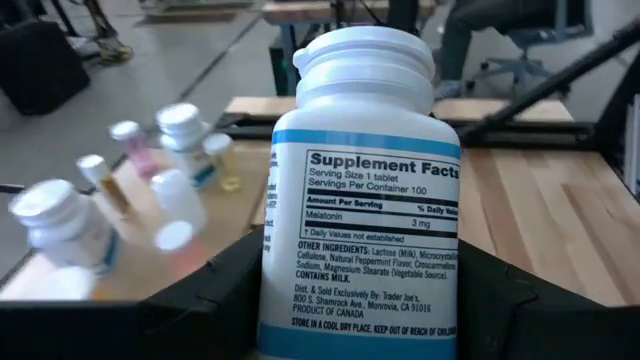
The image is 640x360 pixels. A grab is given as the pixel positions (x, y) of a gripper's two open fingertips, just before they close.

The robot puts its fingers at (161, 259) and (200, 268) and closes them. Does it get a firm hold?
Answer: Yes

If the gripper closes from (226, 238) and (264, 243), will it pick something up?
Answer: No

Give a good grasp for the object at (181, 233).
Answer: [[164, 278], [203, 238]]

